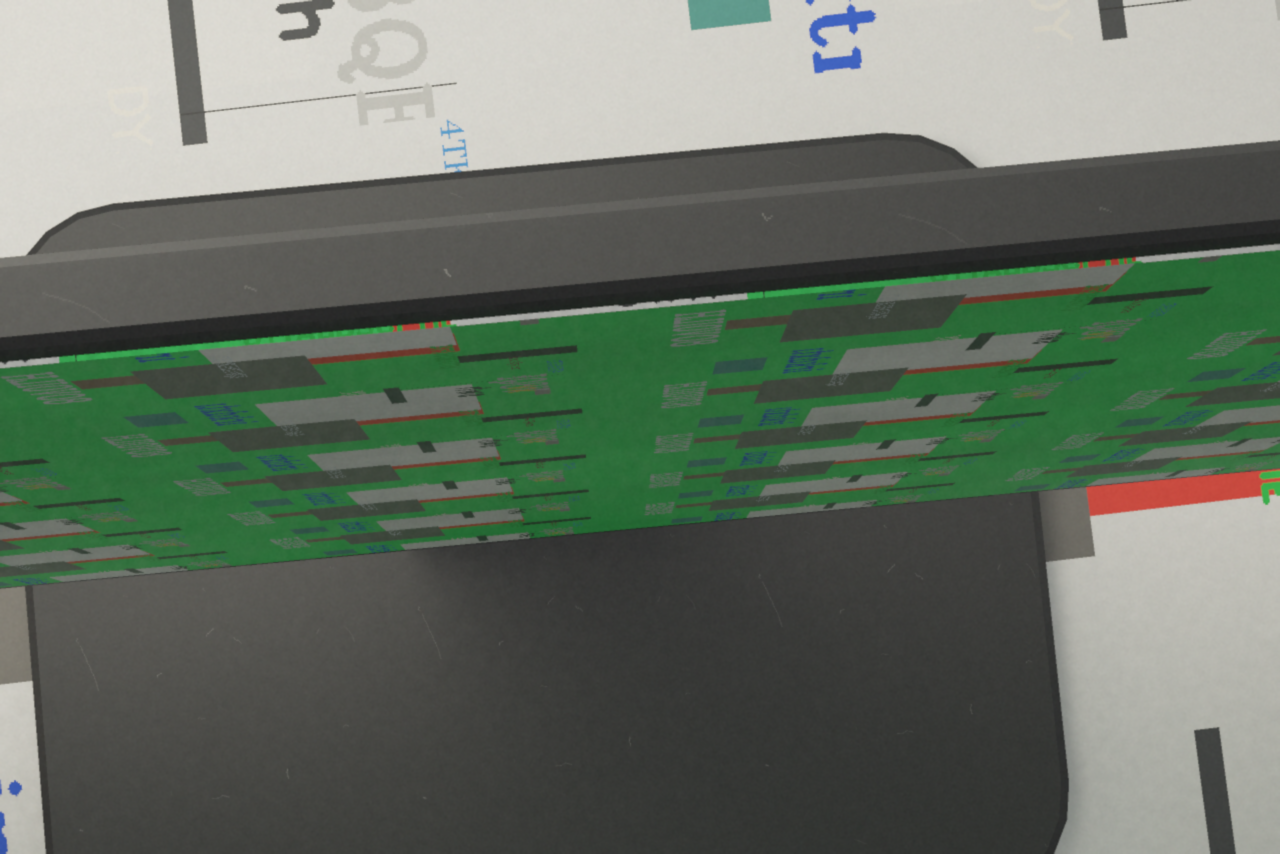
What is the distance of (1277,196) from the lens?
29.4cm

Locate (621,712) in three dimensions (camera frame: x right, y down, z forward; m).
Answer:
(-0.004, 0.061, 0.734)

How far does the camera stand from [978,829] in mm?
732

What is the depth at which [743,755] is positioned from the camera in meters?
0.733

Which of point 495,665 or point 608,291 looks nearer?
point 608,291

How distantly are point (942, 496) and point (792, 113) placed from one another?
17.7 cm

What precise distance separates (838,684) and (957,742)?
0.028 meters

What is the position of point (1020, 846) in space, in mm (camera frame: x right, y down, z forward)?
(81, 90, 732)

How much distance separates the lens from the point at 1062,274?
306mm

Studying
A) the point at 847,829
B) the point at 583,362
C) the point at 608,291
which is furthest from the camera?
the point at 847,829

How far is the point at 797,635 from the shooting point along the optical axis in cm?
73.6

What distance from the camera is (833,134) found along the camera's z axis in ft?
2.480

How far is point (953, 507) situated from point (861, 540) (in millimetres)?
21

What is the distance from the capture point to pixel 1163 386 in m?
0.426

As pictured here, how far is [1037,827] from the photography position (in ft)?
2.403

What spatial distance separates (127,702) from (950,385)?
1.215ft

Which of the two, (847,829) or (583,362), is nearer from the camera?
(583,362)

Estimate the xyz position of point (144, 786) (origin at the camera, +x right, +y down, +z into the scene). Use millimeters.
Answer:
(-106, 77, 731)

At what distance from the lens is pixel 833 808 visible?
0.732m

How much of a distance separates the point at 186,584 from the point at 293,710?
0.117 feet

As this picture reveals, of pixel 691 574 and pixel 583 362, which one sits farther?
pixel 691 574

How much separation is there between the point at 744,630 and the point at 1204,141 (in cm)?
15.0

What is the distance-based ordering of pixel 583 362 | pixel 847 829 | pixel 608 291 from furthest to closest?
pixel 847 829, pixel 583 362, pixel 608 291
